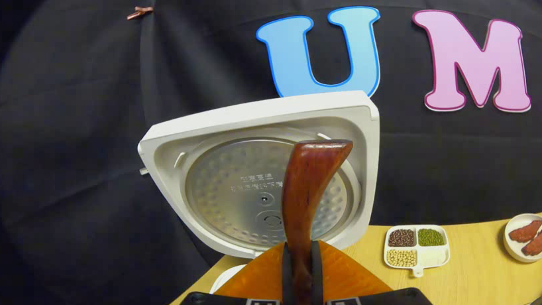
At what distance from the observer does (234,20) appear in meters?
0.46

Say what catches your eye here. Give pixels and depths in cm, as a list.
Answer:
- open lid (266, 172): 20.2 cm
- tray (415, 246): 36.8 cm

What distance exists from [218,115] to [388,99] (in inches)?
17.56

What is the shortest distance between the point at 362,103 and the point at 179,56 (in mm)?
580

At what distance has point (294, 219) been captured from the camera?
0.10 m

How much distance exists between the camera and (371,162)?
174 mm

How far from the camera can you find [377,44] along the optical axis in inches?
16.16

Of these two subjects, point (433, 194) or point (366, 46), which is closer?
point (366, 46)

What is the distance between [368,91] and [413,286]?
529mm

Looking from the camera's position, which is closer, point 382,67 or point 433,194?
point 382,67

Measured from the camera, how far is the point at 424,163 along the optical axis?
46.8 cm

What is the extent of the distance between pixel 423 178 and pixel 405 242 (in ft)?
0.71

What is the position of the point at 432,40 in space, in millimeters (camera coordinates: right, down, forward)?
(388, -318, 340)

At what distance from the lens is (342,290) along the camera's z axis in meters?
0.07

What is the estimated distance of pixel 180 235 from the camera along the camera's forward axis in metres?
0.79

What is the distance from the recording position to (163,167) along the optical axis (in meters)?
0.22

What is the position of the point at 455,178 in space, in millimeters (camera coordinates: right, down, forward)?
(519, 89, 432)

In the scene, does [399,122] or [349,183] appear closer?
[349,183]
